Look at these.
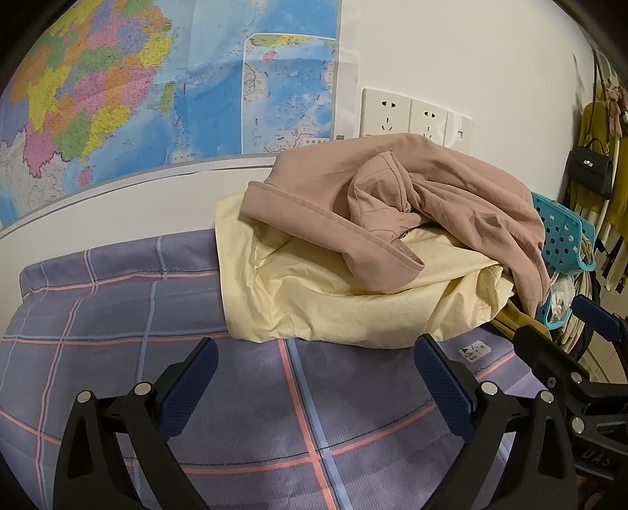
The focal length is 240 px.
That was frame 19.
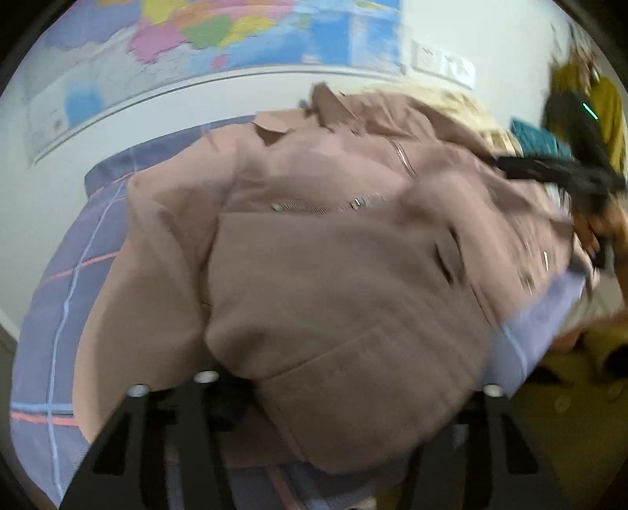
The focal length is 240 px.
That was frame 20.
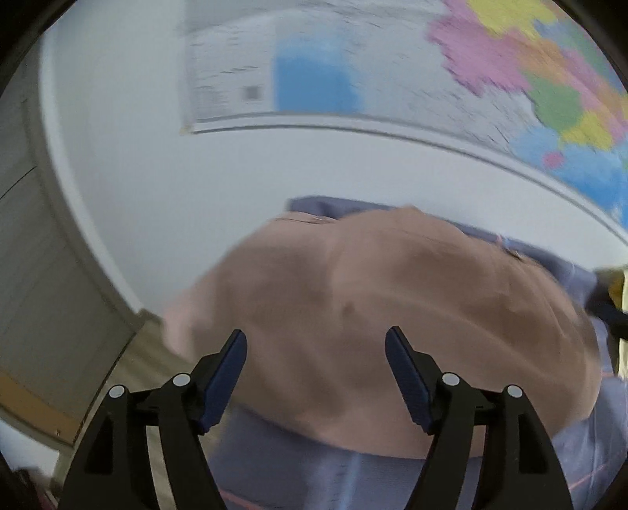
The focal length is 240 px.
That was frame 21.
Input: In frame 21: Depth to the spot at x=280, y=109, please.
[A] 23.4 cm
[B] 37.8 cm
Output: [A] 23.4 cm
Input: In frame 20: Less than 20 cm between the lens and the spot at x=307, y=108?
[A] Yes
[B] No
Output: [B] No
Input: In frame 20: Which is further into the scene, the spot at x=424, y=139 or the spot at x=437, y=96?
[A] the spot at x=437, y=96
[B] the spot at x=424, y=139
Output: [A] the spot at x=437, y=96
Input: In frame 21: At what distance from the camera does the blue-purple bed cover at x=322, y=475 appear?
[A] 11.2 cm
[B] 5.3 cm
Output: [A] 11.2 cm
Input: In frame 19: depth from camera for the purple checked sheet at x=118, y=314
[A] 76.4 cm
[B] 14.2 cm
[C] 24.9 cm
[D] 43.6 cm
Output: [C] 24.9 cm
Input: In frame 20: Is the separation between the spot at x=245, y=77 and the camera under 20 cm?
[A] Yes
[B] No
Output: [B] No
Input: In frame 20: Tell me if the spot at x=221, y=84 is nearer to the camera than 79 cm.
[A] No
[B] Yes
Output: [B] Yes
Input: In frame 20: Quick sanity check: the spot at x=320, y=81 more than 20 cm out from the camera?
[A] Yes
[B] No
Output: [A] Yes
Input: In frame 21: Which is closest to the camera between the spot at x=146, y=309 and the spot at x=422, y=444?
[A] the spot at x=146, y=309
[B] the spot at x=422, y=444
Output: [B] the spot at x=422, y=444
